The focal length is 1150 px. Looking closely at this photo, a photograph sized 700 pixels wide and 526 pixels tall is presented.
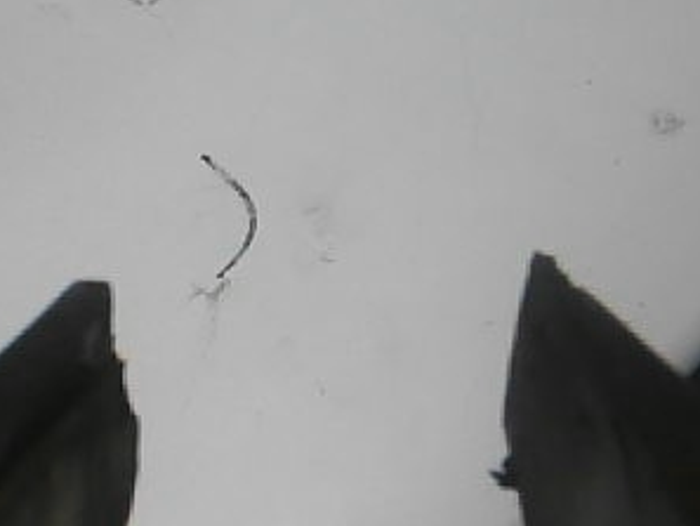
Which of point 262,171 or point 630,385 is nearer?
point 630,385

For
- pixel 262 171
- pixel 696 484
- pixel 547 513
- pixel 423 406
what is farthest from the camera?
pixel 262 171

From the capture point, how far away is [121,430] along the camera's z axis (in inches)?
4.59

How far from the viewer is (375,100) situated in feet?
1.239

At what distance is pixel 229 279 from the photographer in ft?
1.175

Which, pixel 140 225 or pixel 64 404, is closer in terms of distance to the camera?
pixel 64 404

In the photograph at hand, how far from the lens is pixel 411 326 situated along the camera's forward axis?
35.2 centimetres

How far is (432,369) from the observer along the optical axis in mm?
348

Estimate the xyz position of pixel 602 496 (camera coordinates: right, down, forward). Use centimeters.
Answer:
(2.1, 1.9, 9.9)

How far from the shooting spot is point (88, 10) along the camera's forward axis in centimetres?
39.1

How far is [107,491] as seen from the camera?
11.2 centimetres

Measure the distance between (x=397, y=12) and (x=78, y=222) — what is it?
0.127m

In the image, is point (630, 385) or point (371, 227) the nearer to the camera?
point (630, 385)

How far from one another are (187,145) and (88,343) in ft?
0.895

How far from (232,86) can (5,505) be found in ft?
1.002

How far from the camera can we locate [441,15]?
1.274 ft

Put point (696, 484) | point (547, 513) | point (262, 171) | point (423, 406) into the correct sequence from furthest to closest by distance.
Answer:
point (262, 171)
point (423, 406)
point (547, 513)
point (696, 484)

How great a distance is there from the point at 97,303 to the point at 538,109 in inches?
11.01

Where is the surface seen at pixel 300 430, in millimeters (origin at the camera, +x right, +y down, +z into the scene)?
(-14, 47, 342)

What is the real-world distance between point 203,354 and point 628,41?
17.3cm

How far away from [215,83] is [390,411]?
0.122 meters

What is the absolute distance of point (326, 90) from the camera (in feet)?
1.243

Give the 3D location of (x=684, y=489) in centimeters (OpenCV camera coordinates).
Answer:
(2.3, 1.6, 8.5)
